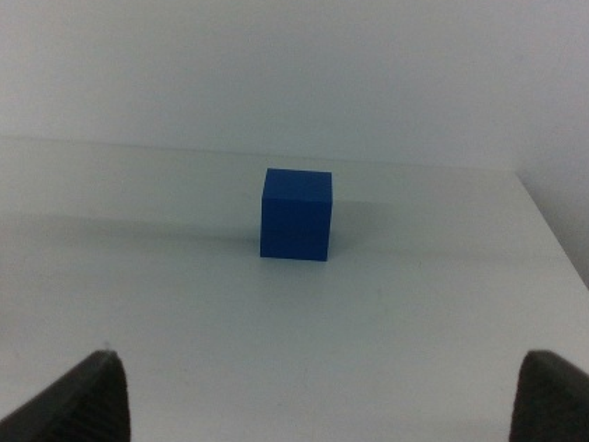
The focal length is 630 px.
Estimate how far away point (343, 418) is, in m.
0.34
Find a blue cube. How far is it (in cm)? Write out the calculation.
Pixel: (295, 216)
Opposite edges: (293, 257), (299, 171)
Size in the image = √((299 − 293)² + (257 − 171)²) = 86 px
Actual size ≈ 6.7 cm
Distance = focal length × actual size / size in the image = 630 × 6.7 / 86 = 49.1 cm
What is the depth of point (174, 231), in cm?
50.3
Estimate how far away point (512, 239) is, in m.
0.52
